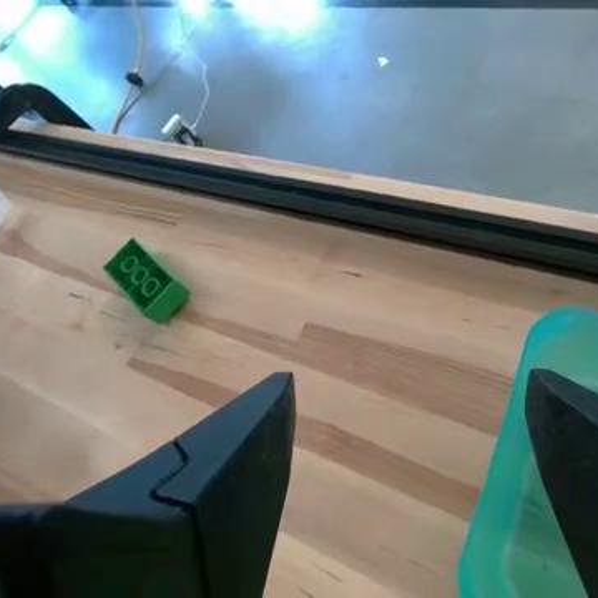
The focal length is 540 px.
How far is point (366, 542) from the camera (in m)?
0.28
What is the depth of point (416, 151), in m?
1.54
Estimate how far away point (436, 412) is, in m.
0.29
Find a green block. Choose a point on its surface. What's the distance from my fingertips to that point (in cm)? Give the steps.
Where the fingertips would meet: pixel (418, 392), depth ≈ 10.9 cm
Green block: pixel (145, 278), depth ≈ 37.9 cm
Ahead = object depth - fingertip depth = 37.9 - 10.9 = 27.0 cm
Right of the fingertips ≈ -16.6 cm
Down from the fingertips ≈ -3.4 cm
Straight-line distance = sqrt(ahead^2 + right^2 + down^2) = sqrt(27.0^2 + (-16.6)^2 + (-3.4)^2) = 31.9 cm
